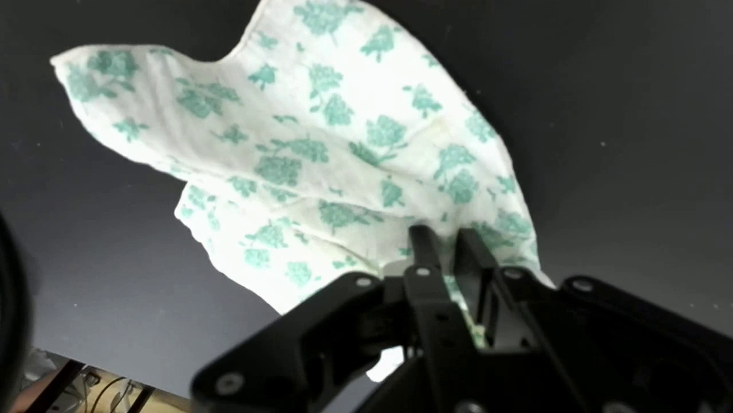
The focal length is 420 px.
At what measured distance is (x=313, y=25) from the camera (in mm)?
148

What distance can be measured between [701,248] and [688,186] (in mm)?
34

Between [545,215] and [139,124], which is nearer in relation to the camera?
[139,124]

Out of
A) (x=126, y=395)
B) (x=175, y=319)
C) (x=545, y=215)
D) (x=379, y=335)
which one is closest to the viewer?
(x=379, y=335)

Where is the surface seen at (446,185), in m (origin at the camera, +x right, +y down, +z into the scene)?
(0.030, -0.009, 0.162)

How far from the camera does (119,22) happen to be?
17.1cm

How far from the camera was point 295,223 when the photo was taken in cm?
17.2

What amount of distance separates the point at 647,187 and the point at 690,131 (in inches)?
0.99

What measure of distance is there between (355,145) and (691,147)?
0.12 meters

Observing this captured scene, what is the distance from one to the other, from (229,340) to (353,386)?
102 mm

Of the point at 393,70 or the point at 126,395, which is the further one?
the point at 126,395

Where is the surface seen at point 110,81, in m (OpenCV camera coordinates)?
(-0.087, -0.043, 0.142)

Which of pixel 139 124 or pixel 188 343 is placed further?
pixel 188 343

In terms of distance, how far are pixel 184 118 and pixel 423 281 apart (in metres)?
0.10

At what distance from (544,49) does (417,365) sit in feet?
0.36

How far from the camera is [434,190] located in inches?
6.41

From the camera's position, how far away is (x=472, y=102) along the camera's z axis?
156 mm

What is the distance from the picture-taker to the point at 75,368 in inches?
64.11

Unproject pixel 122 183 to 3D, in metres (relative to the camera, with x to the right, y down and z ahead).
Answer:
(-0.138, -0.014, 0.237)

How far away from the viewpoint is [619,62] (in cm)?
13.6

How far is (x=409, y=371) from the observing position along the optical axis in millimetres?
89

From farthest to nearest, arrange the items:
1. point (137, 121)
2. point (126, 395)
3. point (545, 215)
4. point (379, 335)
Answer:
point (126, 395)
point (545, 215)
point (137, 121)
point (379, 335)

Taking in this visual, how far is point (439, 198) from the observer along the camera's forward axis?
16.3cm
